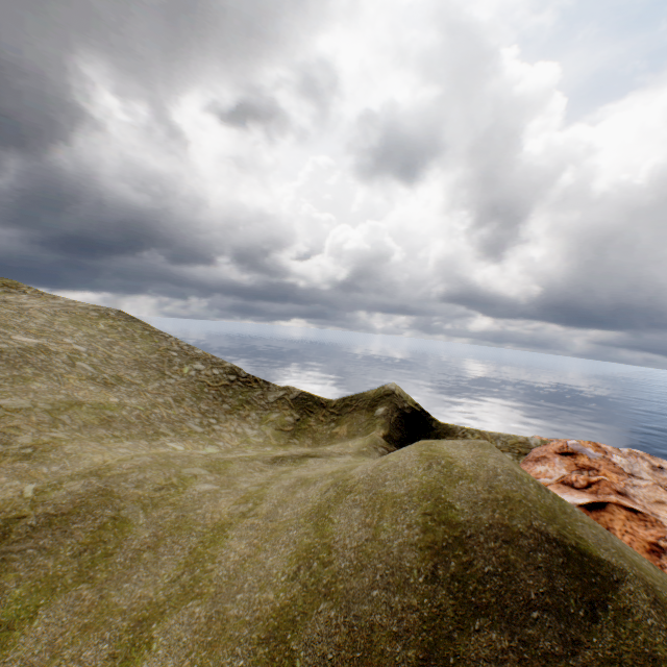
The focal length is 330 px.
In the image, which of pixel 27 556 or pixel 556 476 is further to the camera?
pixel 556 476

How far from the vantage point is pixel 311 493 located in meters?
11.1

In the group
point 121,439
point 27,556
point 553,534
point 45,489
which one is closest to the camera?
point 553,534

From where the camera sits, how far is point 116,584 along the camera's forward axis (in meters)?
8.30

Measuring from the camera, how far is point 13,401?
15438 mm

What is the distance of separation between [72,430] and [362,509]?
14.7m

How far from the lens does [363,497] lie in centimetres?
953

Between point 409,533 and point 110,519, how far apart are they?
8.88m

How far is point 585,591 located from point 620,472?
21.2m

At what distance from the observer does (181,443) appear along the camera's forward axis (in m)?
20.8

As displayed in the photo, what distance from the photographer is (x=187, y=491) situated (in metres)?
12.2

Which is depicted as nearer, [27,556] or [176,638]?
[176,638]

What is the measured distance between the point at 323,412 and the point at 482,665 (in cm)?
2604

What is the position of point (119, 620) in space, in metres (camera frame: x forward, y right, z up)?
(7.43, -4.77, -6.40)

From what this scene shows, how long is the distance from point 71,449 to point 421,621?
47.4 feet

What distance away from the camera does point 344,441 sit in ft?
89.2

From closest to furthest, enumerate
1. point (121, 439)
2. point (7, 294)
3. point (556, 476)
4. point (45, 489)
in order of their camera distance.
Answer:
point (45, 489) → point (121, 439) → point (556, 476) → point (7, 294)

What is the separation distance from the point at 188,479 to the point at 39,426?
7677 millimetres

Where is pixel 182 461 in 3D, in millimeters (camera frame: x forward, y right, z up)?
(14750, -6661, -5646)

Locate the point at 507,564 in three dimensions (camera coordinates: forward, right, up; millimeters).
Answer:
(7070, 3679, -4894)

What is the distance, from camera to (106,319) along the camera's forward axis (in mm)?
33906

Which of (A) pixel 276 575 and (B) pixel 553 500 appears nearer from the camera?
(A) pixel 276 575

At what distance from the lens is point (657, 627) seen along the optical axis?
6.39 metres
